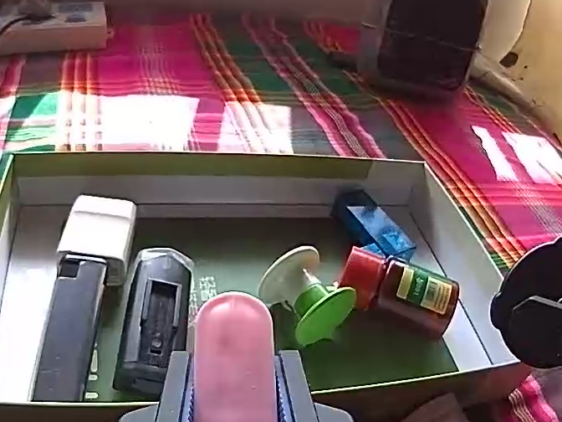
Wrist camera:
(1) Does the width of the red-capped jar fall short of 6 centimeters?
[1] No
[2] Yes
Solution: 2
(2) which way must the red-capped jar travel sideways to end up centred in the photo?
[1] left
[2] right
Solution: 1
